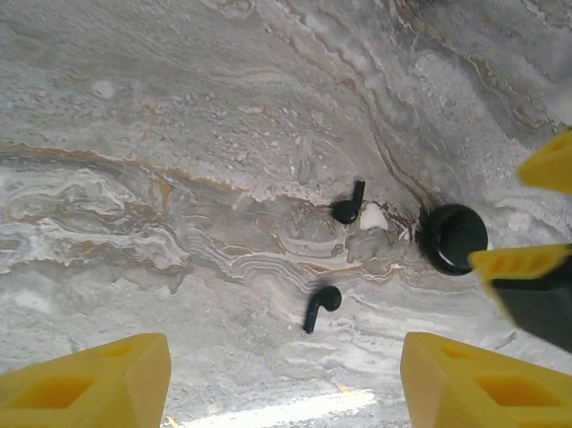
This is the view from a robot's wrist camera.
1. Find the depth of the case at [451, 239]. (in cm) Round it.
Approx. 26 cm
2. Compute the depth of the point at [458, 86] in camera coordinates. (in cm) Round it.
Approx. 29 cm
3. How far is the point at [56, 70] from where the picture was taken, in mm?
Approx. 195 mm
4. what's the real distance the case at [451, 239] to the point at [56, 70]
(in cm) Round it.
Approx. 25 cm
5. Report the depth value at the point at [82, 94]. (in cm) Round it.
Approx. 20 cm
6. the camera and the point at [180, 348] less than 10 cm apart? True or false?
False
